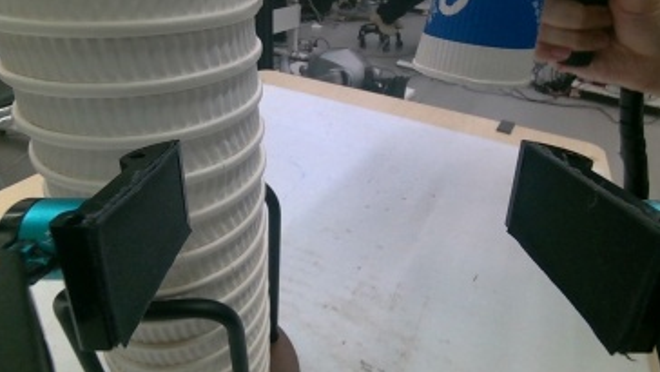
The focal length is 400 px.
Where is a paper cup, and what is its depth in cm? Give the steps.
Position in the image: (481, 29)
Edge pixels: (433, 1), (538, 18)
Span in the image = sqrt((538 - 433)**2 + (18 - 1)**2) = 106 px
Real span ~ 6.3 cm
Distance = focal length * real span / span in the image = 400 * 6.3 / 106 = 23.8 cm
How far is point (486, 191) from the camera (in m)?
0.426
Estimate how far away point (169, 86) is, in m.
0.101
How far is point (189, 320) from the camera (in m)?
0.143
